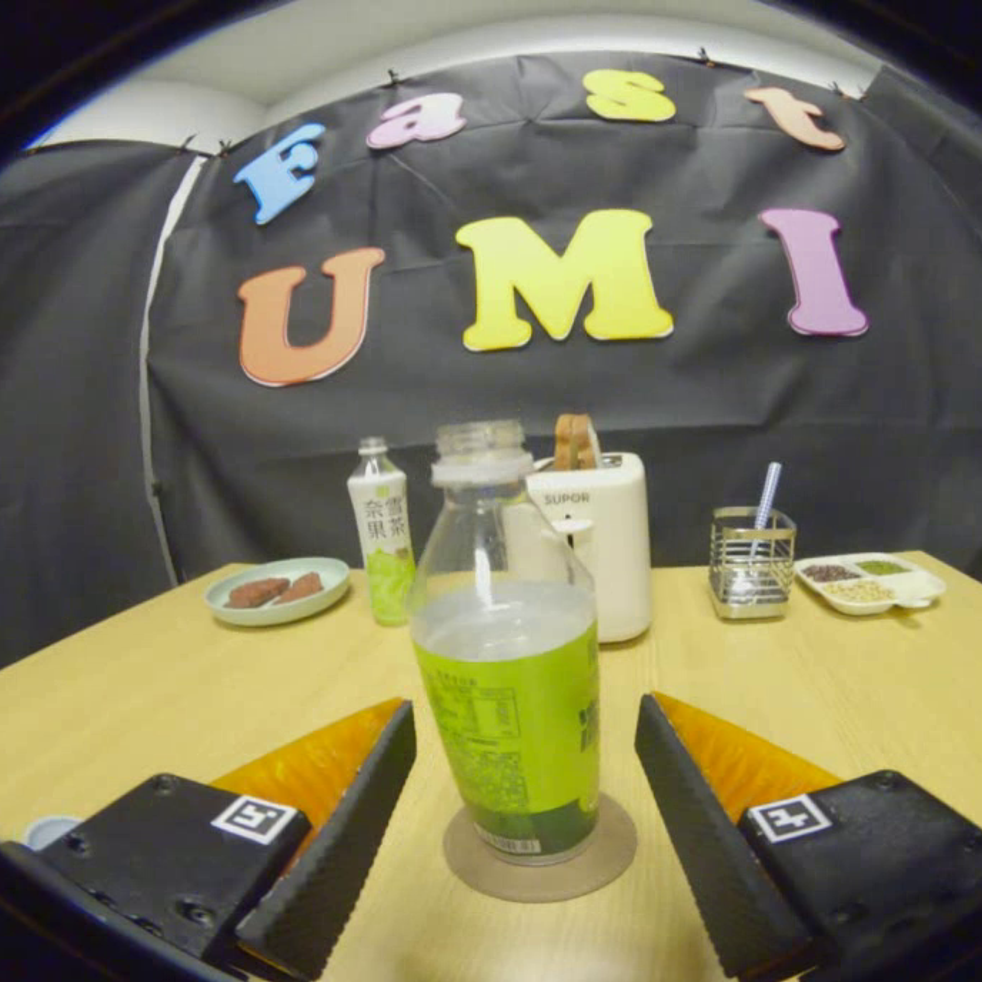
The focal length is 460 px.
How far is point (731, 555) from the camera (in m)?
0.424
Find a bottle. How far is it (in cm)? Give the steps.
Location: (501, 590)
Opposite edges: (415, 648), (595, 637)
Span in the image = √((595 - 415)² + (648 - 637)²) = 180 px
Real span ≈ 5.6 cm
Distance from the camera = focal length × real span / span in the image = 460 × 5.6 / 180 = 14.3 cm
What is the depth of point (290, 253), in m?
0.658
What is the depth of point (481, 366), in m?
0.671
